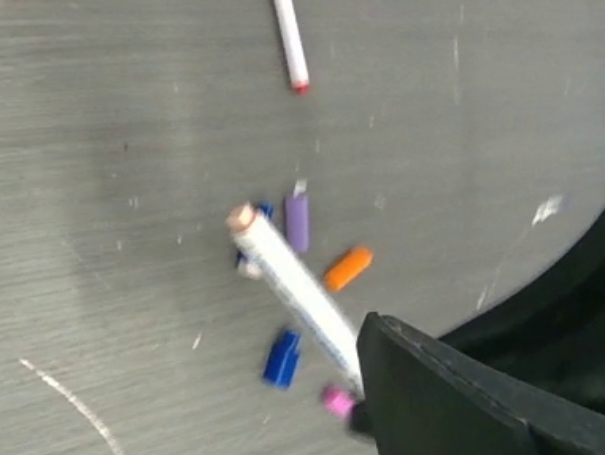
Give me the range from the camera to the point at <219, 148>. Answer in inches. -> Depth: 14.5 in.
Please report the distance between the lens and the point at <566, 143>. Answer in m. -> It's roughly 0.560 m from the lens.
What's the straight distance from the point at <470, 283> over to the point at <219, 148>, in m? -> It's about 0.226 m.
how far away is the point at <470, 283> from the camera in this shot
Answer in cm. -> 50.8 cm.
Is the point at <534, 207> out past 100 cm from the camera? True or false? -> false
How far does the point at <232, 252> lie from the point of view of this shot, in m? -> Somewhere near 0.380 m.
